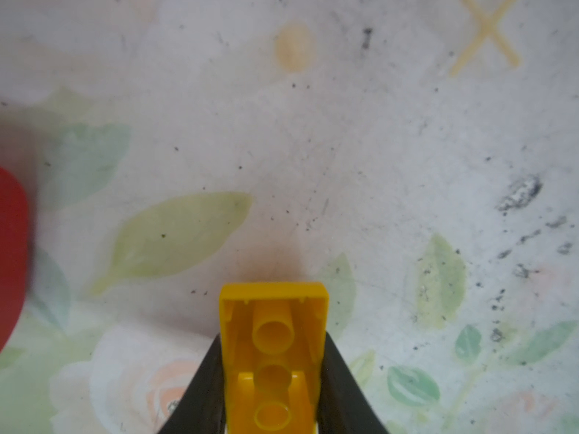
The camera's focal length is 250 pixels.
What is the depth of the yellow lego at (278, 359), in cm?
7.8
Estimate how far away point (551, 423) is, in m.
0.138
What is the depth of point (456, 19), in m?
0.076
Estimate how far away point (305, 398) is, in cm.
7.7
